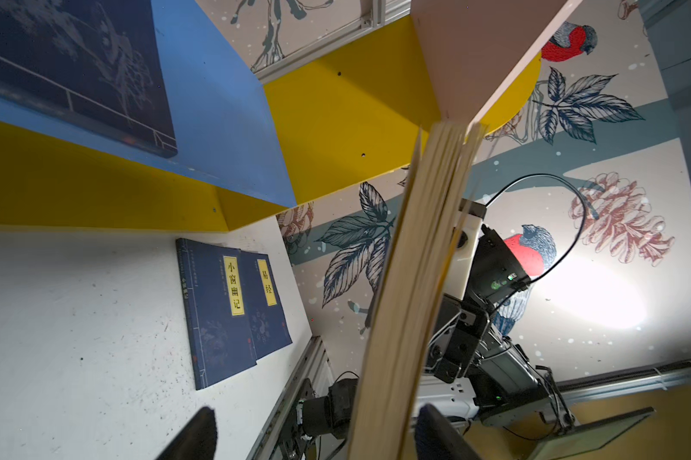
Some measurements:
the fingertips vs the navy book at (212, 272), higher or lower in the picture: lower
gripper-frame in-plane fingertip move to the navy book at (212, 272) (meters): 0.151 to the left / 0.136 down
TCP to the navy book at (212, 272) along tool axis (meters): 0.319
